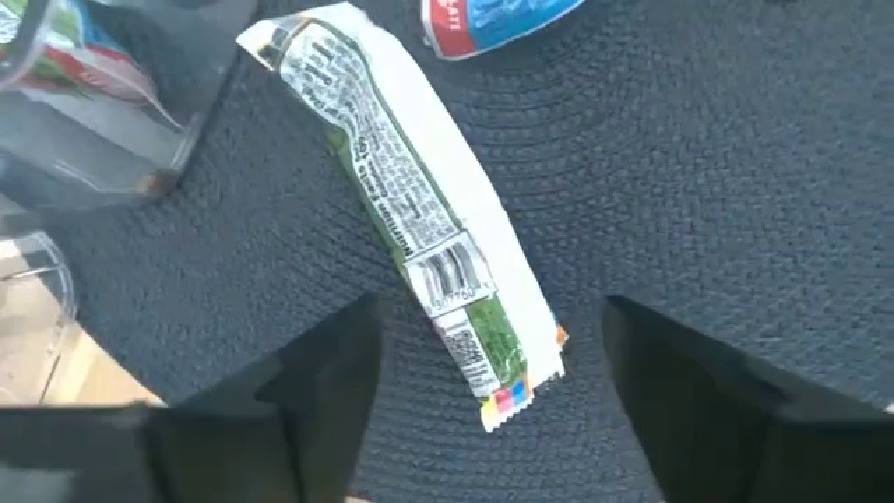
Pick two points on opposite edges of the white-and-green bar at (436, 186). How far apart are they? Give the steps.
True size ≈ 3.7 cm
Opposite edges: (376, 225), (477, 160)
Size in pixels = √((477 - 376)² + (225 - 160)²) = 120 px
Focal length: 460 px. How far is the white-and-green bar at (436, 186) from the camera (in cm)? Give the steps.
Depth = focal length · true size / size in pixels = 460 · 3.7 / 120 = 14.2 cm
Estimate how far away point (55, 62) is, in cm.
12.2
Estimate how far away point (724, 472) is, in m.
0.067
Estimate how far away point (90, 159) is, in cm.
15.3
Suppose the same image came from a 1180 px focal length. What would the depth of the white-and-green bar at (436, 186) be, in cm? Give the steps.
Depth = focal length · true size / size in pixels = 1180 · 3.7 / 120 = 36.4 cm
